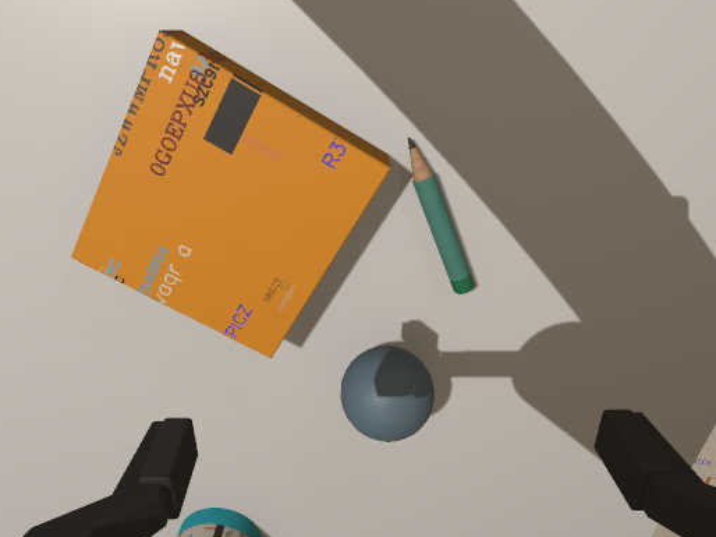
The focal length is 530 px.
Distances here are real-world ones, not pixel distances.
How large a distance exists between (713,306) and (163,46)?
338 millimetres

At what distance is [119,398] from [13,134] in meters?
0.18

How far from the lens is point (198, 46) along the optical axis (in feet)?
0.83

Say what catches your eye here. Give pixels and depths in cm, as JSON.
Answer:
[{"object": "box", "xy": [226, 194], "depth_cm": 26.9}, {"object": "ball", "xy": [387, 394], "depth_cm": 29.5}, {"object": "marker", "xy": [440, 223], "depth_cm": 29.5}]

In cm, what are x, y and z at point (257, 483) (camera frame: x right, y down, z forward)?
(-7.6, 16.0, 39.3)

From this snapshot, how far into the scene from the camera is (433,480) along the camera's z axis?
1.274 ft

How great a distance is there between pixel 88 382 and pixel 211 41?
0.791 feet

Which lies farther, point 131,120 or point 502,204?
point 502,204

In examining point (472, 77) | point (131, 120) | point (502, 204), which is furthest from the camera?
point (502, 204)

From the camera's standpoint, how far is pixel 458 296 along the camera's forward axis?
32.7 centimetres

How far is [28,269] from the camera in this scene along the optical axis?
32.5cm

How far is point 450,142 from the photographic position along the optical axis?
29.0 cm

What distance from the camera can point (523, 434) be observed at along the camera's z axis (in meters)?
0.37

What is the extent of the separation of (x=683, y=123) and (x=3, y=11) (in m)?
0.35

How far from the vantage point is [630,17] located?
265mm

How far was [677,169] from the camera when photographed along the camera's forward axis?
0.29 m

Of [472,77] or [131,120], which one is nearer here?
[131,120]

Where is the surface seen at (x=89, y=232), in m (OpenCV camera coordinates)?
(-0.143, -0.019, 0.278)
